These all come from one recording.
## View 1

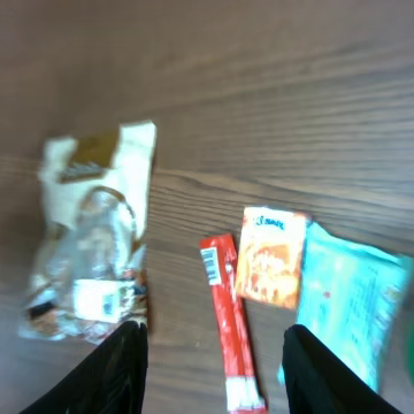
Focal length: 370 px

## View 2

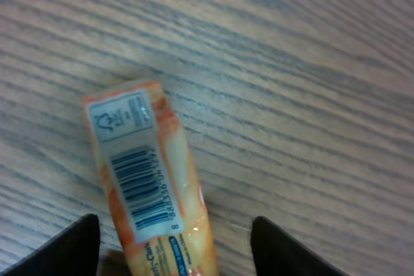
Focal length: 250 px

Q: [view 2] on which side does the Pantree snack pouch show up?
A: left
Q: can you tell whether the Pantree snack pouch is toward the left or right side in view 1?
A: right
